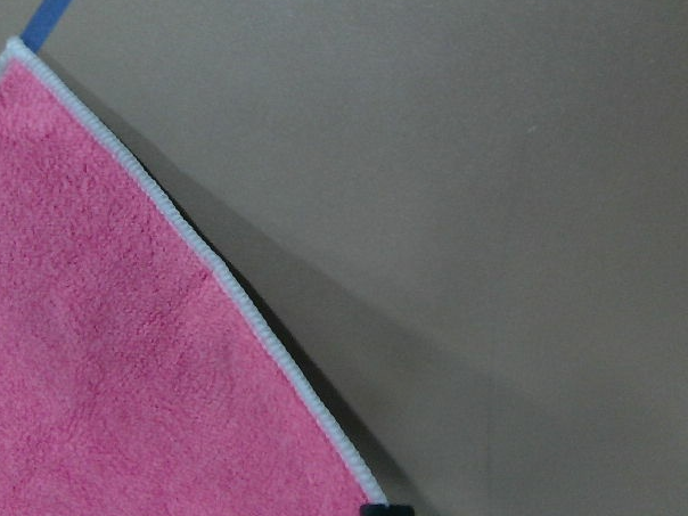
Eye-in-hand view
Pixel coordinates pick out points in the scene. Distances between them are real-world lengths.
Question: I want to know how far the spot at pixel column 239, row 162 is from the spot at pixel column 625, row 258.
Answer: 5.4 inches

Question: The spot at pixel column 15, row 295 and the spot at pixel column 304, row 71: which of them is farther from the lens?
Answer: the spot at pixel column 15, row 295

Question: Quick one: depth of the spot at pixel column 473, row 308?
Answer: 7.3 inches

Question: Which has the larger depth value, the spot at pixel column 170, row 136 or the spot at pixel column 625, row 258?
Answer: the spot at pixel column 170, row 136

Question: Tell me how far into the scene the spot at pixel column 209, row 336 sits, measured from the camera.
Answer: 7.8 inches

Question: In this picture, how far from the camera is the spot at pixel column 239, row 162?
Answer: 7.7 inches

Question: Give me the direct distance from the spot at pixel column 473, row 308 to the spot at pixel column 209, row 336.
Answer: 3.8 inches

